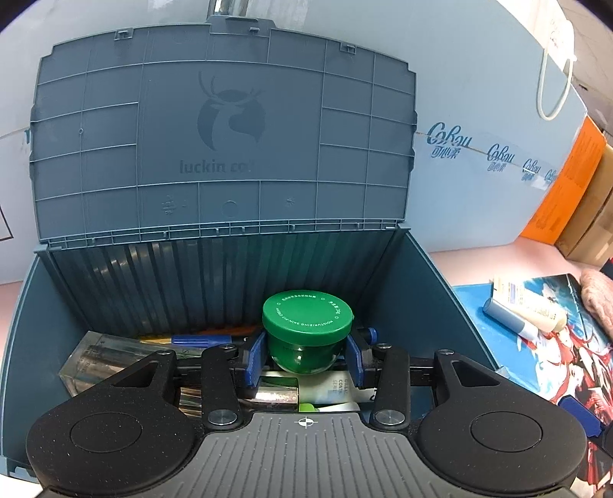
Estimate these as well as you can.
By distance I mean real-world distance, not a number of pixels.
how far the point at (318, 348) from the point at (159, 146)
distance from the point at (318, 348) to the point at (159, 146) is roughly 11.1 centimeters
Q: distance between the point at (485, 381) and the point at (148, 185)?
The Euclidean distance from the point at (485, 381) to the point at (148, 185) measures 14.8 centimeters.
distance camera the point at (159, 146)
The distance from the camera to the point at (159, 146) is 10.3 centimeters.
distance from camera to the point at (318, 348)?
Judging by eye, the point at (318, 348) is 11.8 centimeters from the camera.
